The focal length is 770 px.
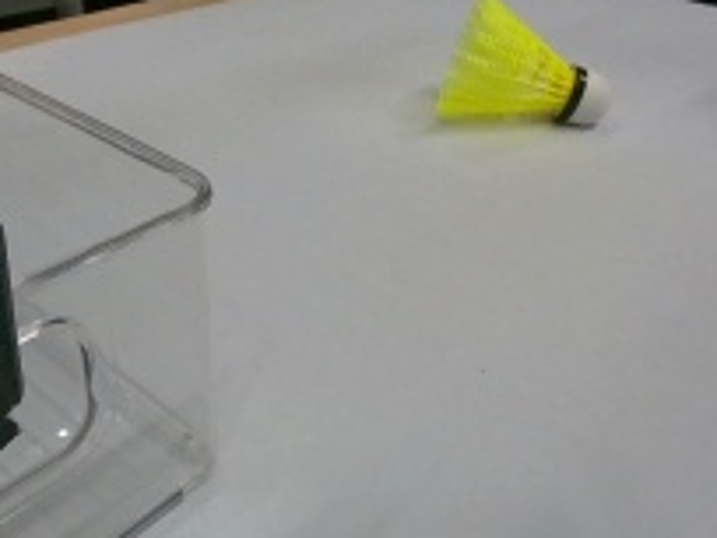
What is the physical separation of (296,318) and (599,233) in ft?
0.426

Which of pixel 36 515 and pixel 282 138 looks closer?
pixel 36 515

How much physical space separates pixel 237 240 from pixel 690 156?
22.3 centimetres

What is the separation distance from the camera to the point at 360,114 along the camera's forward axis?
0.381 metres

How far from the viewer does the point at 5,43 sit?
485mm

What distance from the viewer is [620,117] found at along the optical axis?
1.306ft

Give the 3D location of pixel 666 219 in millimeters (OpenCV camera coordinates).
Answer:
(123, -20, 313)

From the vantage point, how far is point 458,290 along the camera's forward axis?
26.3 cm

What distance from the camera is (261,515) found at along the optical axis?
0.596 ft

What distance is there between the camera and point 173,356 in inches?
6.24

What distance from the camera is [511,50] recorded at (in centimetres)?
35.9

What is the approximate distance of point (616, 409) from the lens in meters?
0.221

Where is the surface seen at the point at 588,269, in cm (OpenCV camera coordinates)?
(8.2, 0.0, 28.0)

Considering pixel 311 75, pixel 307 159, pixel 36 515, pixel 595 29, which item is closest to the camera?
pixel 36 515

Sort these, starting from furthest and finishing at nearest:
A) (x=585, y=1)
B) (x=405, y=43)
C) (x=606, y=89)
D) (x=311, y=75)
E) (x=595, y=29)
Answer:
(x=585, y=1)
(x=595, y=29)
(x=405, y=43)
(x=311, y=75)
(x=606, y=89)

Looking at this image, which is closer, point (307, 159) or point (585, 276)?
point (585, 276)

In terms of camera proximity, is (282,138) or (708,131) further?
(708,131)

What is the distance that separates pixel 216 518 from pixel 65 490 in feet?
0.140

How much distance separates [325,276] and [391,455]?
8.1 cm

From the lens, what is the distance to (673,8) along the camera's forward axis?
0.575 meters

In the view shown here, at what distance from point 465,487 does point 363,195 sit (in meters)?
0.148

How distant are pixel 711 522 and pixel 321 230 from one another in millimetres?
158

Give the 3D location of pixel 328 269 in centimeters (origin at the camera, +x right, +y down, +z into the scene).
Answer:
(-1.1, 0.0, 26.8)
